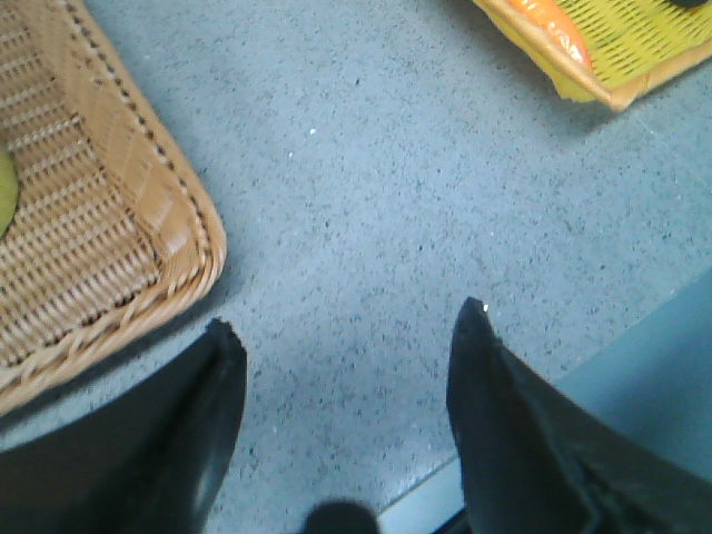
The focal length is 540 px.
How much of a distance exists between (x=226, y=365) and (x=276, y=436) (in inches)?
8.45

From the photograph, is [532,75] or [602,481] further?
[532,75]

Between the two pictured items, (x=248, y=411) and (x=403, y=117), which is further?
(x=403, y=117)

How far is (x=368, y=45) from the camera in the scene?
1.350 feet

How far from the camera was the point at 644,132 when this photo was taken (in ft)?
1.27

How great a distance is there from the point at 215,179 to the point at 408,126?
138mm

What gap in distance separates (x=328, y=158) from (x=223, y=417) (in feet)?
0.93

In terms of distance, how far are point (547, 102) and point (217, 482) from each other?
36.3cm

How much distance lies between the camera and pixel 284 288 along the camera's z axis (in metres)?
0.33

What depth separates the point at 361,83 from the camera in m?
0.40

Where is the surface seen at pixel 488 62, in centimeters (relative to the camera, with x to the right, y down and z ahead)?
(9.8, -13.4, 40.8)

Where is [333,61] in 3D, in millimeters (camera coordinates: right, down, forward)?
(-18, -133, 404)

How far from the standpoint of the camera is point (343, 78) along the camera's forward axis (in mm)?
398

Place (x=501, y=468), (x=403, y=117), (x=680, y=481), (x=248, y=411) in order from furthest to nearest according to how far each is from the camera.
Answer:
(x=403, y=117), (x=248, y=411), (x=501, y=468), (x=680, y=481)

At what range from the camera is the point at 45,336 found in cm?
30.0

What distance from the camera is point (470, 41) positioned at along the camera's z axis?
41.6cm

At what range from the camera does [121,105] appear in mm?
303

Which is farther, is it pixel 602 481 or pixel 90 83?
pixel 90 83

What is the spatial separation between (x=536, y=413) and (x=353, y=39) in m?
0.38

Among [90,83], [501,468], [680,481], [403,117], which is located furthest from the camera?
[403,117]

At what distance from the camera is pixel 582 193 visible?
0.37 meters

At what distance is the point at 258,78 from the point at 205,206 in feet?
0.51

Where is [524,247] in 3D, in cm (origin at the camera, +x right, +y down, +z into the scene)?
(10.7, 0.3, 34.9)
